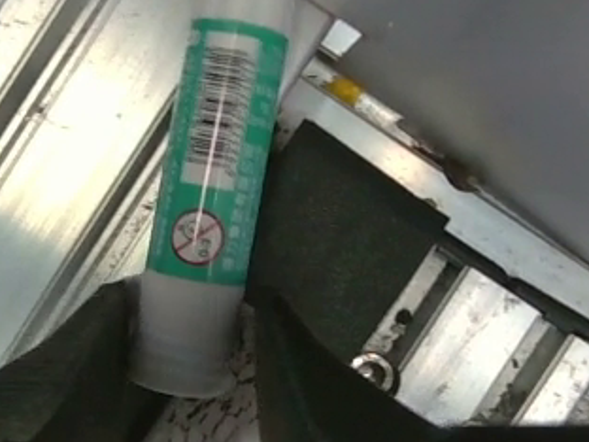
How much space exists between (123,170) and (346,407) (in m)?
0.081

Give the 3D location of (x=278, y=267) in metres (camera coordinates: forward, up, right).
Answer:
(0.168, -0.010, -0.004)

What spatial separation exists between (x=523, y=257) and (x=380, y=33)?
3.53 inches

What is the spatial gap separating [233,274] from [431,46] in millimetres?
53

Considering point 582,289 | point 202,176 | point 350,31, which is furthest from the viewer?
point 582,289

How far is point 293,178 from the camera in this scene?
6.64 inches

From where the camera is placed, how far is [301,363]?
101 mm

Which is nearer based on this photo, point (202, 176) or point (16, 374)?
point (16, 374)

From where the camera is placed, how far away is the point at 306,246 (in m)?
0.169

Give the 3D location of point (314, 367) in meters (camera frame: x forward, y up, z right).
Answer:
(0.100, -0.019, 0.002)

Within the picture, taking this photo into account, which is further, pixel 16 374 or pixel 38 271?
pixel 38 271

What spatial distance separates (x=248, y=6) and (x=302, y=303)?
0.225 feet

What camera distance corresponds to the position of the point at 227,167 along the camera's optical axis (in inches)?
5.24

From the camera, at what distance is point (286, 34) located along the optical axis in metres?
0.138

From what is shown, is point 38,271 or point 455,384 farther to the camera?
point 455,384

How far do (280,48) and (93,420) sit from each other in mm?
74

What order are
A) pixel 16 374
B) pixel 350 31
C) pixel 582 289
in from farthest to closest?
pixel 582 289 > pixel 350 31 > pixel 16 374

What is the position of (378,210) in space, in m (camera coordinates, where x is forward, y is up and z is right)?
(0.171, 0.002, 0.019)

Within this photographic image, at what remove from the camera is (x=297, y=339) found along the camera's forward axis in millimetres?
112

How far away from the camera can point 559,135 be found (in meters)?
0.131

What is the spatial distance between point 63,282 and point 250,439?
0.050m

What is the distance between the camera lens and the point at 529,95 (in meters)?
0.123

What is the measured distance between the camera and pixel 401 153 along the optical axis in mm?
200
